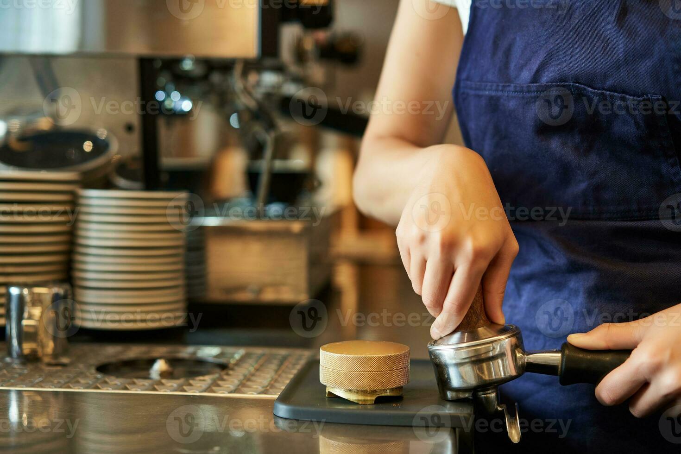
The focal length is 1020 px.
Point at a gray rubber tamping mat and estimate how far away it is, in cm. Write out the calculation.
Position in the image: (379, 413)
Opposite edges: (276, 399), (472, 408)
Size in pixels = sqrt((472 - 276)^2 + (408 - 399)^2) = 196 px
Real size ≈ 13.3 cm
Depth = focal length * real size / size in pixels = 1020 * 13.3 / 196 = 69.2 cm
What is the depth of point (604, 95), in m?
0.790
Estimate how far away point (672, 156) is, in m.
0.787
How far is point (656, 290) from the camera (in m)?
0.777
